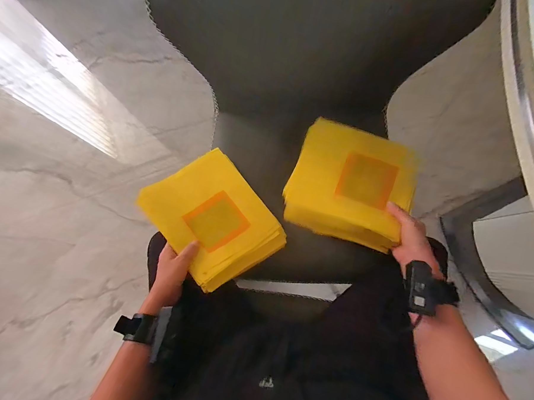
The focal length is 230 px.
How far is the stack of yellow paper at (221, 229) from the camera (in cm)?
46.7
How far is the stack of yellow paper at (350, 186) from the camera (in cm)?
48.4
